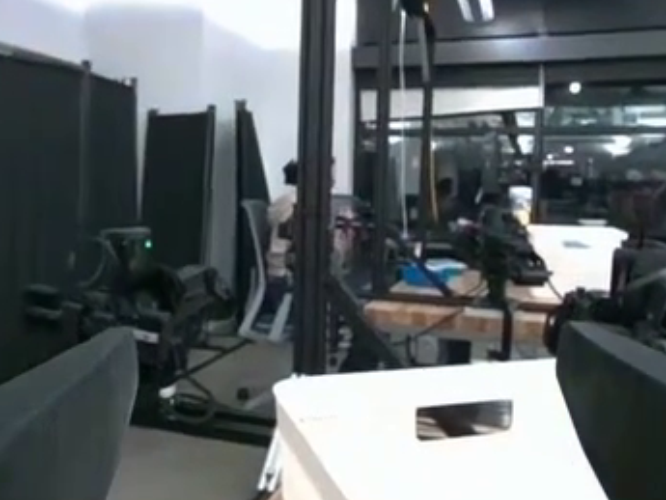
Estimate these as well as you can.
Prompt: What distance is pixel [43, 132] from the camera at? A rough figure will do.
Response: 275 centimetres.

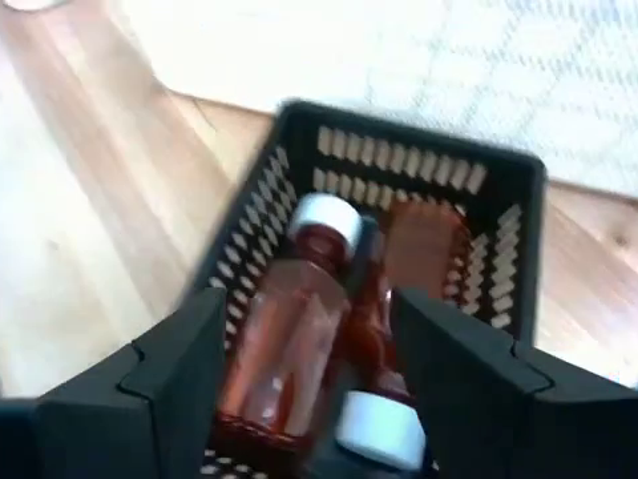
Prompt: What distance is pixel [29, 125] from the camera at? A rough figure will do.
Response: 25 centimetres.

